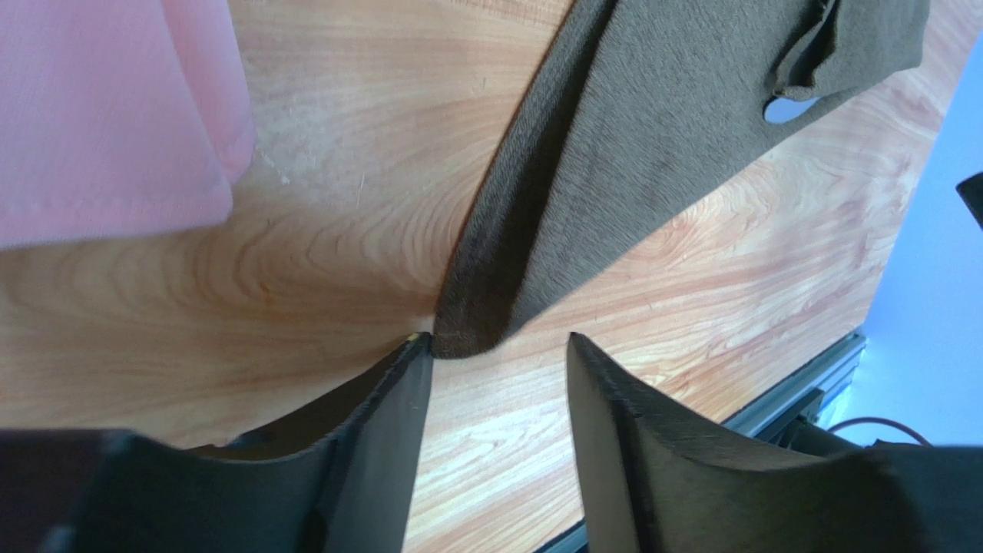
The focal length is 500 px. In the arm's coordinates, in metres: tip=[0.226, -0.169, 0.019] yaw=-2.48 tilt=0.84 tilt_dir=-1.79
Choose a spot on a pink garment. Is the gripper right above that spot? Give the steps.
Pink garment: at (92, 104)
Spot straight below the gripper: (465, 326)
Gap right in the picture ≈ -0.081 m
Gap up in the picture ≈ 0.070 m
Picture right, in the arm's axes = (cos(yaw), sin(yaw)) = (cos(-2.48), sin(-2.48)) = (-0.789, -0.614)
Picture up, in the arm's axes = (-sin(yaw), cos(yaw)) = (0.614, -0.789)
Move = gap right × picture right + gap up × picture up = -0.081 × (-0.789, -0.614) + 0.070 × (0.614, -0.789) = (0.107, -0.005) m
Target = tip + move = (0.226, -0.169) + (0.107, -0.005) = (0.333, -0.174) m
Distance to move = √(0.107² + (-0.005)²) = 0.107 m
Lined up (within 0.02 m)? 0.107 ≥ 0.02, so no
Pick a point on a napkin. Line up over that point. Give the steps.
Napkin: at (647, 138)
Spot straight below the gripper: (465, 326)
Gap right in the picture ≈ 0.084 m
Gap up in the picture ≈ 0.054 m
Picture right, in the arm's axes = (cos(yaw), sin(yaw)) = (cos(-2.48), sin(-2.48)) = (-0.789, -0.614)
Picture up, in the arm's axes = (-sin(yaw), cos(yaw)) = (0.614, -0.789)
Move = gap right × picture right + gap up × picture up = 0.084 × (-0.789, -0.614) + 0.054 × (0.614, -0.789) = (-0.033, -0.094) m
Target = tip + move = (0.226, -0.169) + (-0.033, -0.094) = (0.193, -0.263) m
Distance to move = √((-0.033)² + (-0.094)²) = 0.100 m
Lined up before moving (within 0.02 m)? 0.100 ≥ 0.02, so no
